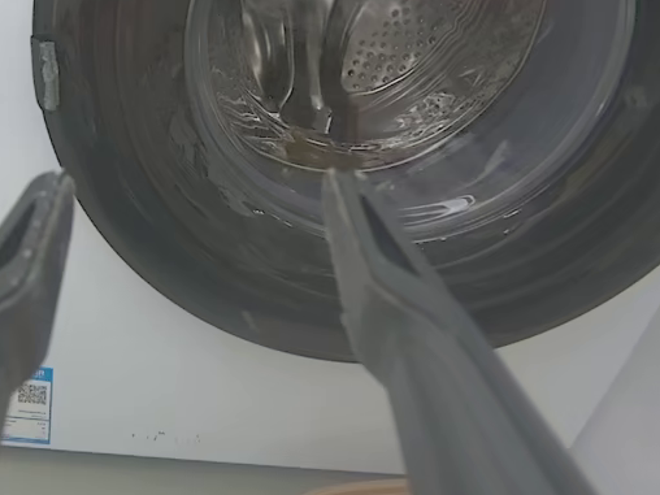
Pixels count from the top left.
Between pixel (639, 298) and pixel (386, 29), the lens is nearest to pixel (386, 29).
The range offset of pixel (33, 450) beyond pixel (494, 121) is 13.9 centimeters.
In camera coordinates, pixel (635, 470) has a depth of 89.9 centimeters.
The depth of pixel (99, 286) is 53.9 centimeters.
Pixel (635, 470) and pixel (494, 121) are 56.5 centimeters apart.
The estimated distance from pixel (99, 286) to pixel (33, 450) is 26.8 centimeters.
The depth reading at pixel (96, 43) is 38.7 centimeters.
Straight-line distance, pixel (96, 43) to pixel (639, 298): 53.4 centimeters.
